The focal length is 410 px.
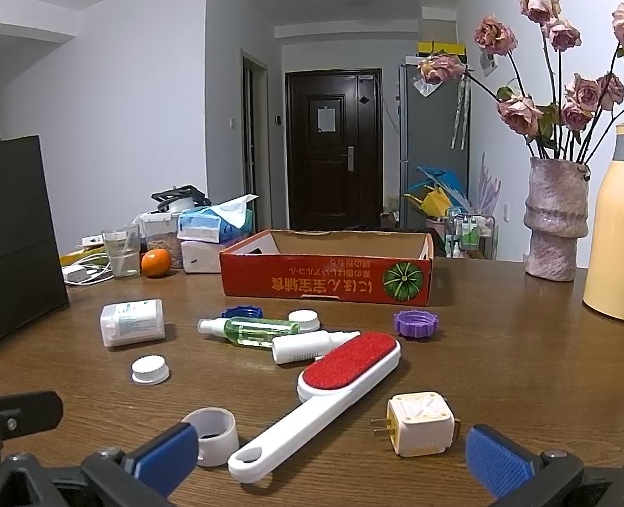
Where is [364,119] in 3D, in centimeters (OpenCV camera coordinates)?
(61.4, -165.0, 484.0)

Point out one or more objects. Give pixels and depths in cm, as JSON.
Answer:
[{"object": "lint brush", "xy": [328, 401], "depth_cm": 31.3}, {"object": "plug", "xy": [419, 423], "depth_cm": 26.4}]

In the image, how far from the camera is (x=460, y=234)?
214.8cm

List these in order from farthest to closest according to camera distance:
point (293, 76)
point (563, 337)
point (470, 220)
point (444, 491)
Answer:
point (293, 76) → point (470, 220) → point (563, 337) → point (444, 491)

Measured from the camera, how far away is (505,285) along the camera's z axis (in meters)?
0.680

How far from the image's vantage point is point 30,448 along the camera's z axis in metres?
0.274

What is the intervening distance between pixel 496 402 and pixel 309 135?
16.214 ft

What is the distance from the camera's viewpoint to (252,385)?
38.3cm

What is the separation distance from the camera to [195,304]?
0.631 metres

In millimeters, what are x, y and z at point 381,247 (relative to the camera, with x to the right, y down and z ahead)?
(134, -13, 801)

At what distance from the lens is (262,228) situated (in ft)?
14.302

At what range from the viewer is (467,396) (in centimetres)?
34.6

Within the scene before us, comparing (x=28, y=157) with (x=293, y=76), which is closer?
(x=28, y=157)

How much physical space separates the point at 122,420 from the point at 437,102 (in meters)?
3.263

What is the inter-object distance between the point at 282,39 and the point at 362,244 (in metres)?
4.762

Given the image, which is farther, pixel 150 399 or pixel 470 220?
pixel 470 220

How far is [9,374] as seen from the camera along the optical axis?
410 millimetres

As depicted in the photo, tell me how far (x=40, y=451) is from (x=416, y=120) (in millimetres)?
3279
